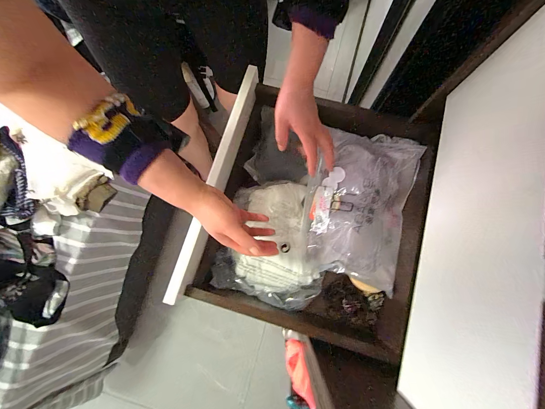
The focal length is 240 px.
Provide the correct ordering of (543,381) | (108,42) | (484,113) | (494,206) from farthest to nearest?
(108,42)
(484,113)
(494,206)
(543,381)

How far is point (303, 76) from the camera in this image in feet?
1.20

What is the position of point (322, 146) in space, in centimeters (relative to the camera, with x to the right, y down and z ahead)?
(8.6, -10.1, 41.9)

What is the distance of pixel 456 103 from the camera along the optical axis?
0.39 metres

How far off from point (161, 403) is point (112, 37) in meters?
1.31

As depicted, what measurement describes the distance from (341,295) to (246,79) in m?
0.49

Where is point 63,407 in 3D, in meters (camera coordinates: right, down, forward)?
(-0.659, 0.642, 0.759)

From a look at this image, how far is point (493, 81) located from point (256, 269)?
1.578ft

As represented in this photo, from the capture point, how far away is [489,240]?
25.7 centimetres

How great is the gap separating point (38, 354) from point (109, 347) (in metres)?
0.24

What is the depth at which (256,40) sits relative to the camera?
614 millimetres

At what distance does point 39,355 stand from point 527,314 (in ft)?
3.06

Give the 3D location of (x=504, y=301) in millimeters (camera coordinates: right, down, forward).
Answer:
(209, 87, 217)

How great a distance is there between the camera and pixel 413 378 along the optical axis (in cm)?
30.4

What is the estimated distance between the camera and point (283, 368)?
100.8cm

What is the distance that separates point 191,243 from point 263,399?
889 millimetres

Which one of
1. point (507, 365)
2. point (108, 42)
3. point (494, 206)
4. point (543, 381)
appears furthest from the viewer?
point (108, 42)

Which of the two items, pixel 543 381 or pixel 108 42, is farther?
pixel 108 42

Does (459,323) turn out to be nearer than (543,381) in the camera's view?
No

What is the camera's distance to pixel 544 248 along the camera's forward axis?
0.19m

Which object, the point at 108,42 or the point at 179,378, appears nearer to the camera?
the point at 108,42

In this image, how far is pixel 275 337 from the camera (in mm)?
1058

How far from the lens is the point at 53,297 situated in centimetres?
61.8
